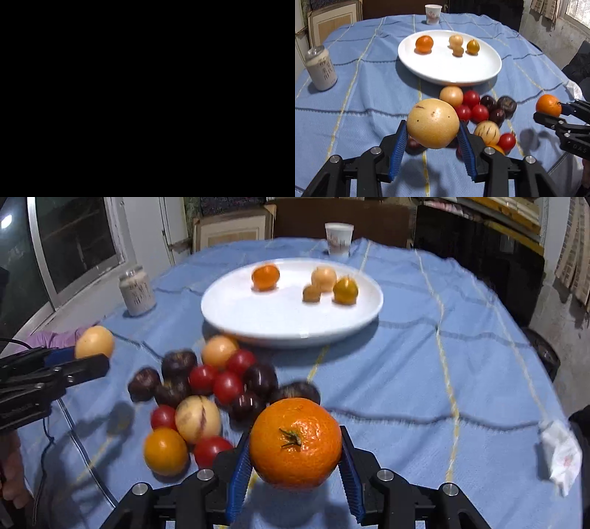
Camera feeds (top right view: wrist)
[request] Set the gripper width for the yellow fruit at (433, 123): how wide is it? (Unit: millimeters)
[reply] 42 millimeters
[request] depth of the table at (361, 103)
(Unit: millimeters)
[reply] 239 millimeters
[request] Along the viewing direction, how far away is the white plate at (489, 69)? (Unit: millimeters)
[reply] 324 millimeters
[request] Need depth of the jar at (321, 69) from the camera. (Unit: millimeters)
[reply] 228 millimeters
